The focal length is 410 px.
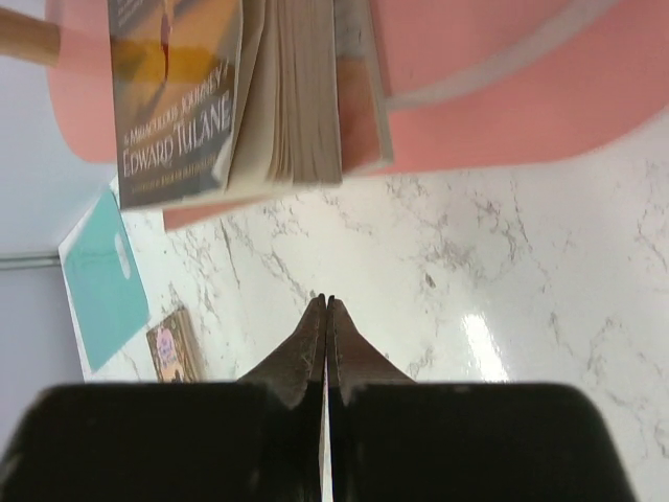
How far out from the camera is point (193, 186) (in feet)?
0.439

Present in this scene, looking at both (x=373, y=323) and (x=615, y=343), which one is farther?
(x=373, y=323)

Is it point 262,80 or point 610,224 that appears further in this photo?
point 610,224

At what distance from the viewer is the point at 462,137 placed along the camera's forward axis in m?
0.279

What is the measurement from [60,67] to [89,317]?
645 mm

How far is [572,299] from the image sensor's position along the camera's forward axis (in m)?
0.264

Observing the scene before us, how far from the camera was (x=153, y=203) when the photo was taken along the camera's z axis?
0.528ft

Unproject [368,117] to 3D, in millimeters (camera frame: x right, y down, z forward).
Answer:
(10, -39, 117)

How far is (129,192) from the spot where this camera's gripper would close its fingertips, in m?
0.104

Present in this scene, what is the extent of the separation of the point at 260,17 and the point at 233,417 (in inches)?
4.36

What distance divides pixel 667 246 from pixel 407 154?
0.170 m

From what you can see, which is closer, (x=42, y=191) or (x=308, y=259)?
(x=308, y=259)

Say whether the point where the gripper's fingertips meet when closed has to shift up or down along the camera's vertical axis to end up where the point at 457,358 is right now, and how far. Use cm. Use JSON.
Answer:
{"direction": "down", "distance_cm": 6.2}

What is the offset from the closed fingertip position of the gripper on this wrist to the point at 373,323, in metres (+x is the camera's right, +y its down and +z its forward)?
(0.039, 0.043, 0.217)

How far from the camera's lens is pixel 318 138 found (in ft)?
0.383

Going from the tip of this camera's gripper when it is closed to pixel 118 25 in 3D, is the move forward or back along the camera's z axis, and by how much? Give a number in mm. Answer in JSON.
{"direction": "forward", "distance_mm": 19}

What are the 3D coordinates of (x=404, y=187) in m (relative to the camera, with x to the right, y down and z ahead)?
(0.059, -0.053, 0.338)

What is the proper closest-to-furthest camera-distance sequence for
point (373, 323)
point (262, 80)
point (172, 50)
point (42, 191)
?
1. point (262, 80)
2. point (172, 50)
3. point (373, 323)
4. point (42, 191)

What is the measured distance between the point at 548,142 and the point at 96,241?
0.763 meters

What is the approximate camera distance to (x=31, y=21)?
27.5 cm

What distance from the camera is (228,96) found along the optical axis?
0.117 meters

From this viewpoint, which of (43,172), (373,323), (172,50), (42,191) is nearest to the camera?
(172,50)

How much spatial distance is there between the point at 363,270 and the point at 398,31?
0.267 metres

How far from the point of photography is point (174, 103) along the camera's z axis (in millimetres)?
140

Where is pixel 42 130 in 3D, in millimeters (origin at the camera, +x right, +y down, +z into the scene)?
(-378, -158, 527)

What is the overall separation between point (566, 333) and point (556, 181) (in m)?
0.100

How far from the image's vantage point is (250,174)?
115mm
